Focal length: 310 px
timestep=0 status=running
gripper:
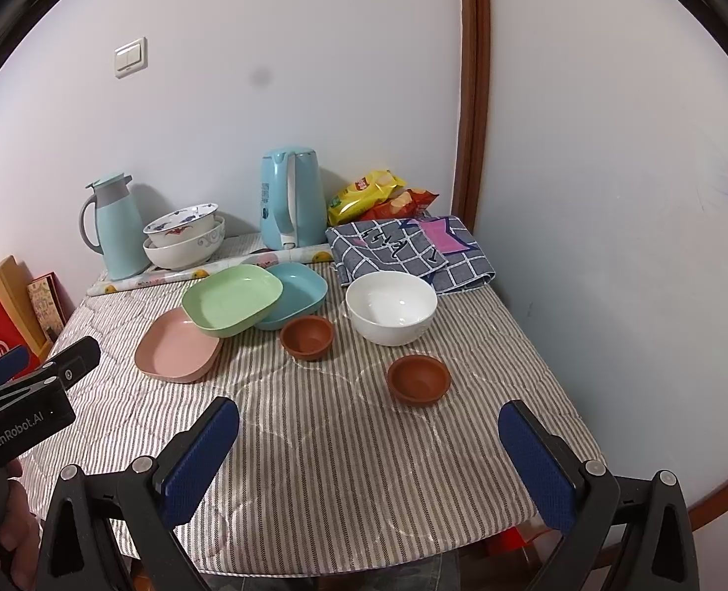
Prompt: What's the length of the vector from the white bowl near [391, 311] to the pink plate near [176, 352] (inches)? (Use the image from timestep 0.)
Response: 13 in

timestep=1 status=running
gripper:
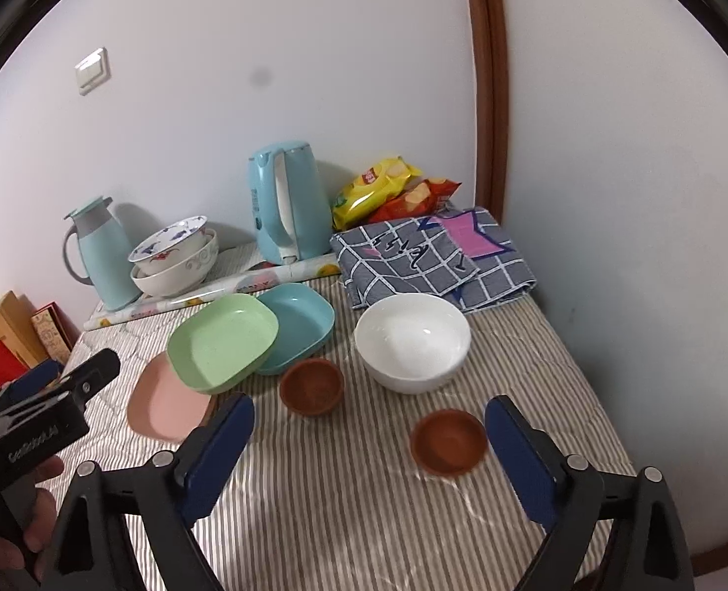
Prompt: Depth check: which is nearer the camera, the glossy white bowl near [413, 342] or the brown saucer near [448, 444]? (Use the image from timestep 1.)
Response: the brown saucer

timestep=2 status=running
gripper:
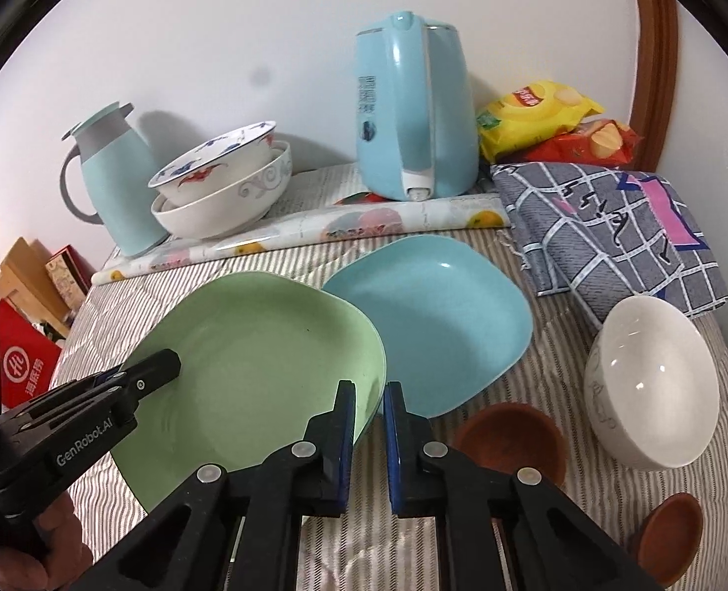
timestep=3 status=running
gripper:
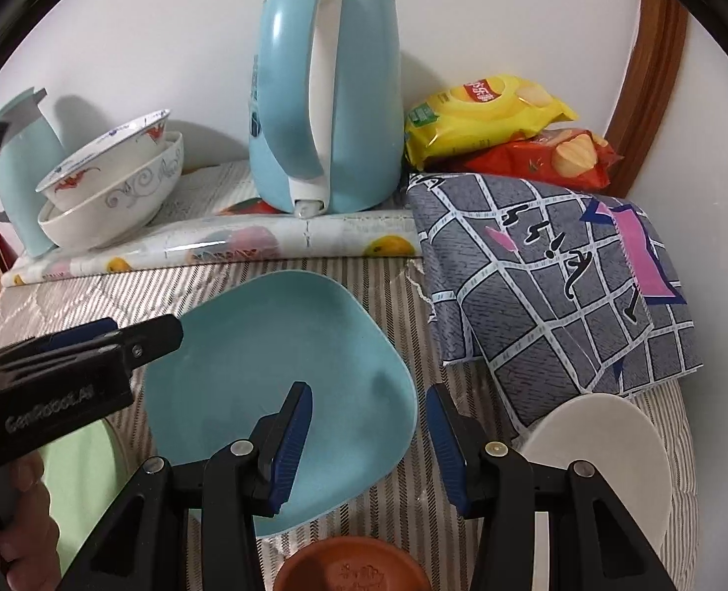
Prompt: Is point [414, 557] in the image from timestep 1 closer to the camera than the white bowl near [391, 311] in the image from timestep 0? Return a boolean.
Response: true

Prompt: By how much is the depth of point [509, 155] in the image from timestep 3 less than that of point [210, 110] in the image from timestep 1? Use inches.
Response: 9 in

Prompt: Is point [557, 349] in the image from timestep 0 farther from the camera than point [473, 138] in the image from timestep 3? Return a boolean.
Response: true

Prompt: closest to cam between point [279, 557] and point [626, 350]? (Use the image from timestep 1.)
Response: point [279, 557]

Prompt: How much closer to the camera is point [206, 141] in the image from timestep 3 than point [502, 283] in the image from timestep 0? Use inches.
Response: 14 in

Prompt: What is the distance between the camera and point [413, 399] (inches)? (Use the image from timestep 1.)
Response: 13 in

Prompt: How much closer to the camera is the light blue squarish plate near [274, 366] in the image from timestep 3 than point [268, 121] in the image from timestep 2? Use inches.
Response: 8 in

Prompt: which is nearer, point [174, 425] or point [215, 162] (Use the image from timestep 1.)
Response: point [174, 425]

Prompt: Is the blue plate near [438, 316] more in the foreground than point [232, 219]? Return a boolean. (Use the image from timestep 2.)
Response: true

